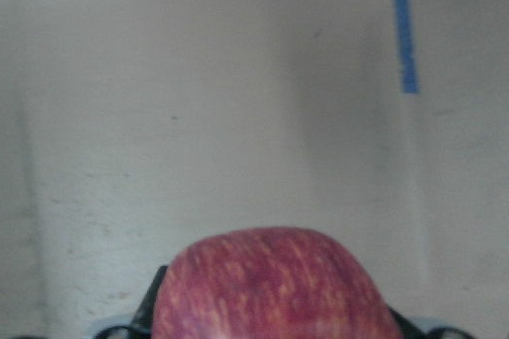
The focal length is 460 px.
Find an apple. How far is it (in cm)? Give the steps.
Position in the image: (261, 294)
Opposite edges: (157, 294), (379, 294)
Size in the image = 379 - 157 = 222 px
True size ≈ 5.8 cm
Depth = focal length * true size / size in the image = 460 * 5.8 / 222 = 12.0 cm
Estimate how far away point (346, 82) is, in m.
0.295
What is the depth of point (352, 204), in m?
0.294
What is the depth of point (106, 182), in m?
0.296
